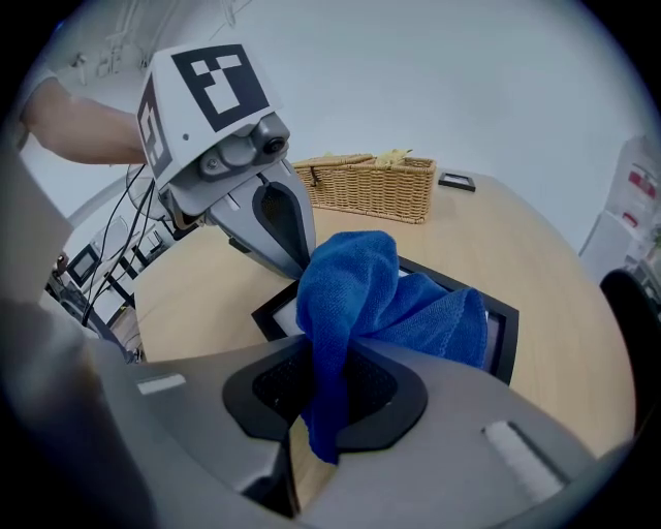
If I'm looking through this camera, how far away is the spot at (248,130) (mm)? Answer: 84 mm from the camera.
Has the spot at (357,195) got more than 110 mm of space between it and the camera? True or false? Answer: true
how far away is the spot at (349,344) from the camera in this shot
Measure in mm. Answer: 85 mm from the camera.
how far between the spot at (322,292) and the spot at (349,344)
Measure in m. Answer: Somewhere around 0.035 m.
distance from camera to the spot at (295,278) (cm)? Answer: About 14.8 cm from the camera.
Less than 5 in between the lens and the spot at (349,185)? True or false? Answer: false
